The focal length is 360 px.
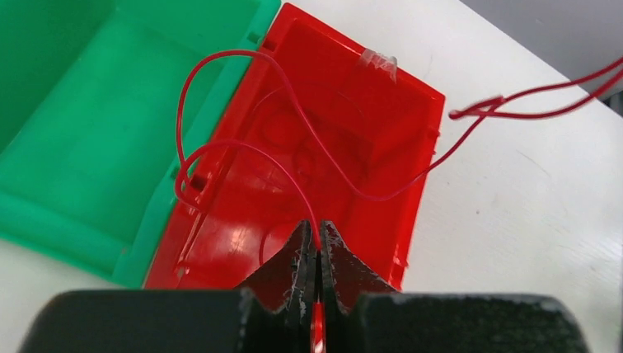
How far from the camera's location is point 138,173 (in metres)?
0.234

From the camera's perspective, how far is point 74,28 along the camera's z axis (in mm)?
225

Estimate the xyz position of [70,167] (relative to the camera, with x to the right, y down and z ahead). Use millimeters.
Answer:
(-149, -5, 223)

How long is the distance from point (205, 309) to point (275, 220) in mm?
221

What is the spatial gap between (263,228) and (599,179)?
1.215 feet

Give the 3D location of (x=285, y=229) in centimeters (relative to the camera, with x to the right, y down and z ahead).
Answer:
(-1.8, 3.7, 25.2)

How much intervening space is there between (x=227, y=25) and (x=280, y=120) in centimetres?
7.3

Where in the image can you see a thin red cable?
(180, 107)

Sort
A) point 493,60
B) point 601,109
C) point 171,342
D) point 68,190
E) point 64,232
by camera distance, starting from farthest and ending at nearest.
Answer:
point 601,109 → point 493,60 → point 68,190 → point 64,232 → point 171,342

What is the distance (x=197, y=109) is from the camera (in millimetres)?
258

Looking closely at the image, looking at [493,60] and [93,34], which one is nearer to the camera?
[93,34]

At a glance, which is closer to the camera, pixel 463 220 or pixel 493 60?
pixel 463 220

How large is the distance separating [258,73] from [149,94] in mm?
100

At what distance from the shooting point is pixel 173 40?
0.875 ft

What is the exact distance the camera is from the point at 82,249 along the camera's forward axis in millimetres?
179

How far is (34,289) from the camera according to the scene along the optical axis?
202mm

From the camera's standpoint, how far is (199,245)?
232mm

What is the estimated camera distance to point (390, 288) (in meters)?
0.079
